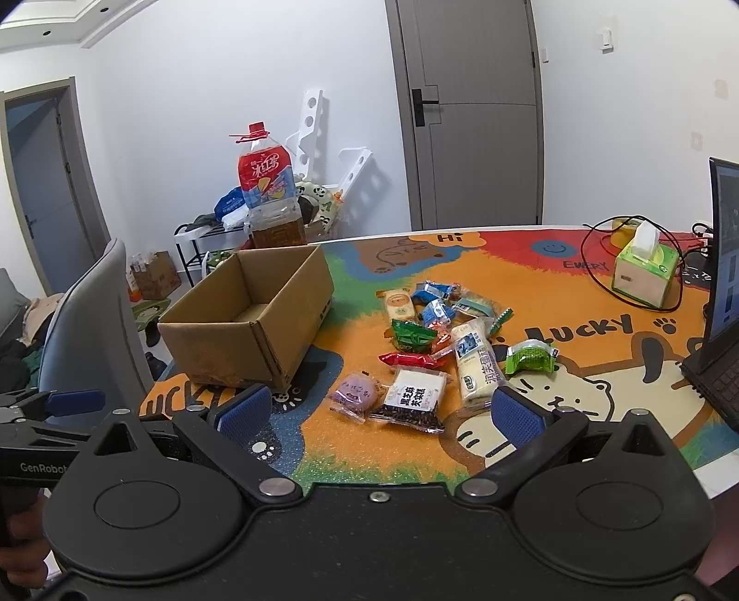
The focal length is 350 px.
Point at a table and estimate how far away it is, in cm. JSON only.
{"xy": [600, 351], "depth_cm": 36.0}
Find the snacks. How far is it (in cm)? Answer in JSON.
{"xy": [423, 360], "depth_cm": 36.5}
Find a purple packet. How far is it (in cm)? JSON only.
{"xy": [355, 393], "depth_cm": 33.3}
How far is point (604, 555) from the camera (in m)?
0.033
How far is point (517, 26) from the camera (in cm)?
140.4
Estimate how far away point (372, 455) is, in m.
0.294
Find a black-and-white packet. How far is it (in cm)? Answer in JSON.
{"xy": [410, 400], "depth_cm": 30.7}
